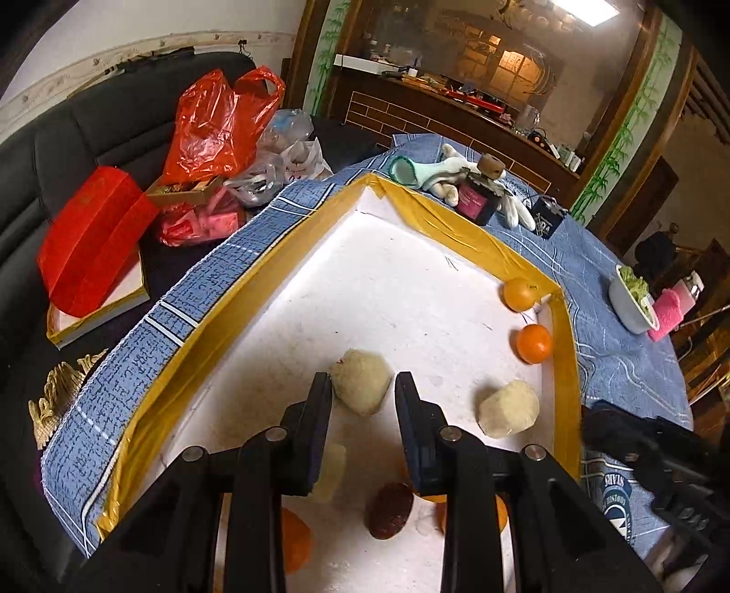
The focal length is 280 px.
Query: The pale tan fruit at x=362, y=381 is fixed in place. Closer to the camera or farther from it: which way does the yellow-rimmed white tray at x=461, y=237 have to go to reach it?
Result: closer
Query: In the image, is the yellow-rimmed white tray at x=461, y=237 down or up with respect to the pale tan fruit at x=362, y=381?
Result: up
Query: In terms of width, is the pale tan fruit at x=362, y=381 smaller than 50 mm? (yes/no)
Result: Yes
